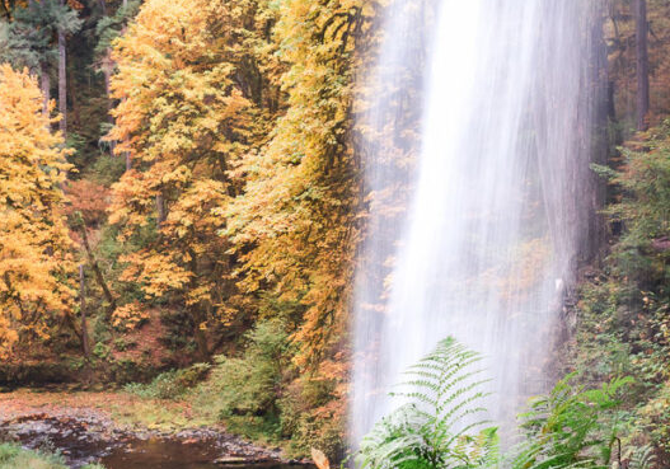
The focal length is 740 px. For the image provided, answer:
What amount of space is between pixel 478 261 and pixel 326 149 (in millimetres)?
3224

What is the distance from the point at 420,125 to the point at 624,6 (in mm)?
5009

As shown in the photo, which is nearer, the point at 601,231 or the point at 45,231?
the point at 601,231

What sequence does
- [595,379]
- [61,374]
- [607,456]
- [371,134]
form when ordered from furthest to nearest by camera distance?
[61,374], [371,134], [595,379], [607,456]

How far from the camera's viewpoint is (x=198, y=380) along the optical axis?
19998mm

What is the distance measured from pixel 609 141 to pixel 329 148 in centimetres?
476

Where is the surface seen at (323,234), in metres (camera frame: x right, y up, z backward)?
(-0.19, 0.01, -13.14)

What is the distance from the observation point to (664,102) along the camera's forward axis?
14493 mm

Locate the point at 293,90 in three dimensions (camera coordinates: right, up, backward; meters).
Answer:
(-0.76, 2.63, -13.41)

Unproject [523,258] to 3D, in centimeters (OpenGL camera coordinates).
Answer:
(304, -38, -1191)

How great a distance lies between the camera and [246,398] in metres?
16.8

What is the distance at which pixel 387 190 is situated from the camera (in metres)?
12.5

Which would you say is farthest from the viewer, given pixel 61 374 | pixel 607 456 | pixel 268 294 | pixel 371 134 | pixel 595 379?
pixel 61 374

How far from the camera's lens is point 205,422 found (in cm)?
1774

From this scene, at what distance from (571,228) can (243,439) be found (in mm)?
8619

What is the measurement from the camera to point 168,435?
56.4 ft

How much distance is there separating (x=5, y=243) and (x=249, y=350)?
7.28 meters

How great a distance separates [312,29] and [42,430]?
11.6 meters

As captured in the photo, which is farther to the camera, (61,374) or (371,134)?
(61,374)

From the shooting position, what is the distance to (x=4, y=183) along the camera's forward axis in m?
19.5

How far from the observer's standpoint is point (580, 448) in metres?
2.87

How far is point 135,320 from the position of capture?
69.7ft

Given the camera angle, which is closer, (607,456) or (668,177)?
(607,456)
